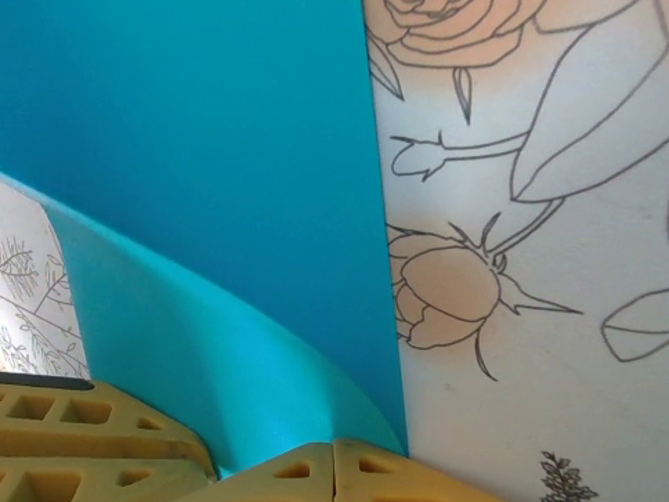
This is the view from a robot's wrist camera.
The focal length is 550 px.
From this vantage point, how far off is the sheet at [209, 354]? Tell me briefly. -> Around 10.7 centimetres.
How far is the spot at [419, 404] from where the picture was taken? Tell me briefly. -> I'd say 7.8 centimetres.
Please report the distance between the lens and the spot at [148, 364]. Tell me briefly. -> Roughly 12.4 centimetres.
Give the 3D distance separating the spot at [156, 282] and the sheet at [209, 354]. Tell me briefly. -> Approximately 1.9 centimetres.
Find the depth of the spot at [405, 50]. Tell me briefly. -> The spot at [405, 50] sits about 6.3 centimetres away.
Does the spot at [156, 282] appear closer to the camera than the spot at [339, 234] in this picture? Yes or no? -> No
